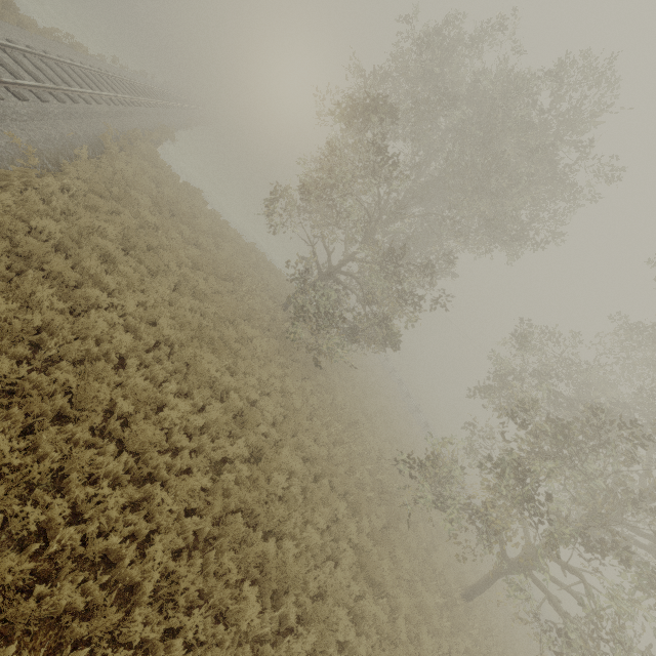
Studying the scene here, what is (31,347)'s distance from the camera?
20.1ft

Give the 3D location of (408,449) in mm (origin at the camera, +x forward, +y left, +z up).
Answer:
(21672, -5316, -8025)

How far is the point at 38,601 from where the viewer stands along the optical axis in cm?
411

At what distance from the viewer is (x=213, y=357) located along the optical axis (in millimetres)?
9773

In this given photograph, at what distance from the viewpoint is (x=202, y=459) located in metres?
7.21

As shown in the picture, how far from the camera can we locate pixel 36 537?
447 centimetres

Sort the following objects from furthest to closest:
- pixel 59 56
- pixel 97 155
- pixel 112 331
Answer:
pixel 59 56, pixel 97 155, pixel 112 331

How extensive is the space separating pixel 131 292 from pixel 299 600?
28.4 feet

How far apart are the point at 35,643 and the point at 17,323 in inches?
179

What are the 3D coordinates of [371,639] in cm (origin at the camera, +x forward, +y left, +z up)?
(802, -107, -761)

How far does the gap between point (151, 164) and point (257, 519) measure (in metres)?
18.6

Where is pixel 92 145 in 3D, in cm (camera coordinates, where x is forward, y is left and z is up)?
(1297, 930, 723)

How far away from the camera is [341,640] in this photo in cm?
696

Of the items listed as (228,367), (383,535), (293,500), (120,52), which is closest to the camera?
(293,500)

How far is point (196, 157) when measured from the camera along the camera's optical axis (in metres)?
34.1

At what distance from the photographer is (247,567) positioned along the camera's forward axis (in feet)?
21.8

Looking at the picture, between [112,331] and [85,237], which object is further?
[85,237]

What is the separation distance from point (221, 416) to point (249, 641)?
4687 millimetres

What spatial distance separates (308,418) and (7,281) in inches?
399

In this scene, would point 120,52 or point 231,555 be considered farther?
point 120,52

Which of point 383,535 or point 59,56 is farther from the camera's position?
point 59,56

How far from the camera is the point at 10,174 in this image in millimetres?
7773
